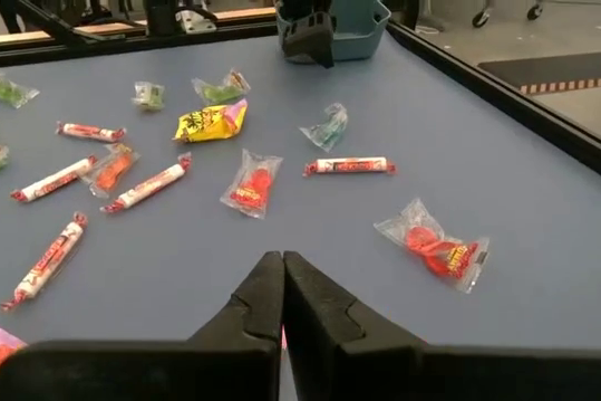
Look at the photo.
The yellow packet at pixel (x=212, y=123) sits 11 inches from the gripper's fingertips.
